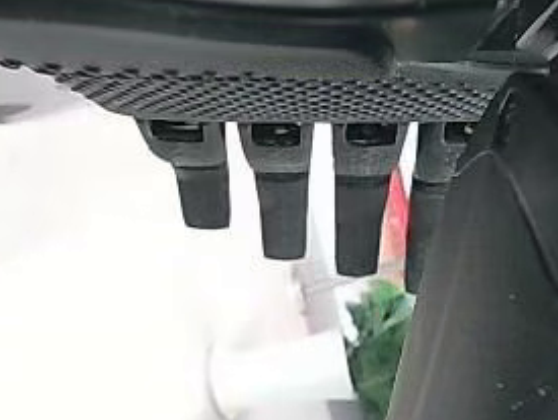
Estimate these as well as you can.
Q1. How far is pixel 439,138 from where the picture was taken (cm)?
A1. about 13 cm

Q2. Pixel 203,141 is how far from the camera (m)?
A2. about 0.14 m

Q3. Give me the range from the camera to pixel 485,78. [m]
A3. about 0.07 m

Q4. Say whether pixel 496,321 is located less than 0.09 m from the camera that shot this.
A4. yes

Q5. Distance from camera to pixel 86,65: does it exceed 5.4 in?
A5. no

